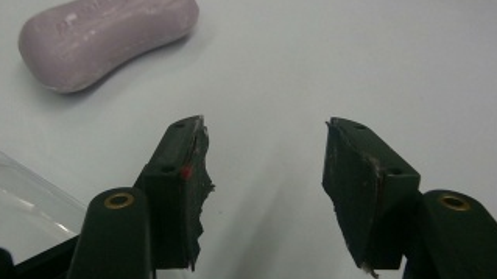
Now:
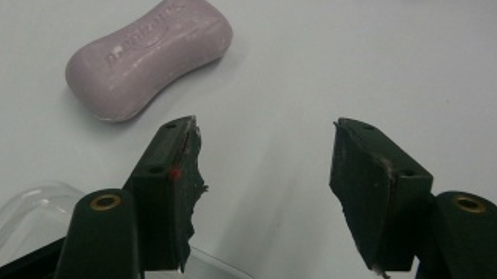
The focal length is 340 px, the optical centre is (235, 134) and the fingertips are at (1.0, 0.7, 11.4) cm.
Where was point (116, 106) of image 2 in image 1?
[62, 75]
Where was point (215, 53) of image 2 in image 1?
[178, 31]
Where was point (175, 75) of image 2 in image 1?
[134, 50]
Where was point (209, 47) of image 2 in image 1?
[170, 23]
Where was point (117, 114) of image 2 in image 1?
[64, 84]
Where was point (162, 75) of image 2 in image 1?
[118, 48]
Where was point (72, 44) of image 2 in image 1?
[25, 10]
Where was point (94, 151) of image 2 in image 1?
[41, 123]
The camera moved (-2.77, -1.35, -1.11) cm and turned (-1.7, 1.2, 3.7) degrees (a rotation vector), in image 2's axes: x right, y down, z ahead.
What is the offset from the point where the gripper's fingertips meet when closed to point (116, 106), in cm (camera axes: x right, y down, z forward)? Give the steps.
Same point in image 1: (62, 75)
Lens distortion: small
Corrected for the turn = (62, 75) rotated by (1.7, -1.2, -3.7) degrees = (48, 76)
Shift in x = 48 - 116 = -68 px
Pixels from centre = 48 - 235 = -187 px
Depth = (focal length · move right - pixels from centre · move ahead) / shift = (340 · (-2.77) - (-187) · (-1.11)) / (-68) = (-941.8 - 207.57) / (-68) = -1149.37 / (-68) = 16.9 cm
Right of the camera = (x - centre x) · depth / focal length = (116 - 235) · 16.9 / 340 = -5.9 cm
Down from the camera = (y - centre y) · depth / focal length = (106 - 134) · 16.9 / 340 = -1.4 cm
Offset = (right, down, depth) - fingertips = (-5.9, -1.4, 16.9) - (1.0, 0.7, 11.4) = (-6.9, -2.1, 5.5) cm
Is that point where the fingertips would close? no
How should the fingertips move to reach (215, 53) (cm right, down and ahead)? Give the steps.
Same point in image 1: (178, 31)
Lens distortion: small
Corrected for the turn = (178, 31) rotated by (1.7, -1.2, -3.7) degrees = (163, 24)
Shift in x = 163 - 215 = -52 px
Pixels from centre = 163 - 235 = -72 px
Depth = (focal length · move right - pixels from centre · move ahead) / shift = (340 · (-2.77) - (-72) · (-1.11)) / (-52) = (-941.8 - 79.92) / (-52) = -1021.72 / (-52) = 19.6 cm
Right of the camera = (x - centre x) · depth / focal length = (215 - 235) · 19.6 / 340 = -1.2 cm
Down from the camera = (y - centre y) · depth / focal length = (53 - 134) · 19.6 / 340 = -4.7 cm
Offset = (right, down, depth) - fingertips = (-1.2, -4.7, 19.6) - (1.0, 0.7, 11.4) = (-2.2, -5.4, 8.2) cm
Is that point where the fingertips would close? no
